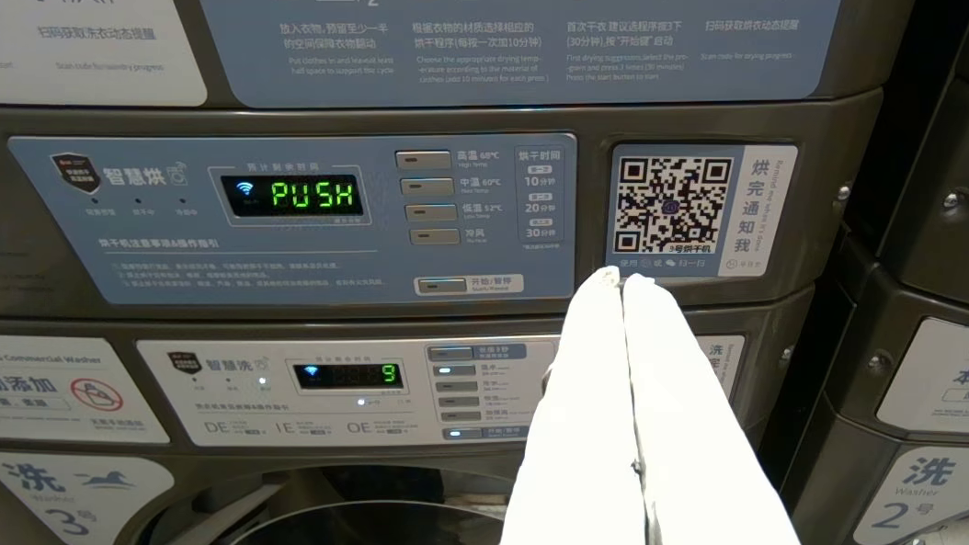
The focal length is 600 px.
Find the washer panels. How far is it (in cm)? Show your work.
Position in the image: (290, 212)
Opposite edges: (57, 222), (574, 219)
Span in the image = sqrt((574 - 57)^2 + (222 - 219)^2) = 517 px
Physical span: about 28.9 cm
Depth = focal length * physical span / span in the image = 600 * 28.9 / 517 = 33.5 cm
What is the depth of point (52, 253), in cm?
34.8
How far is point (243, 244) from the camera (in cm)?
33.8
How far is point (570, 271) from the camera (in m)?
0.359
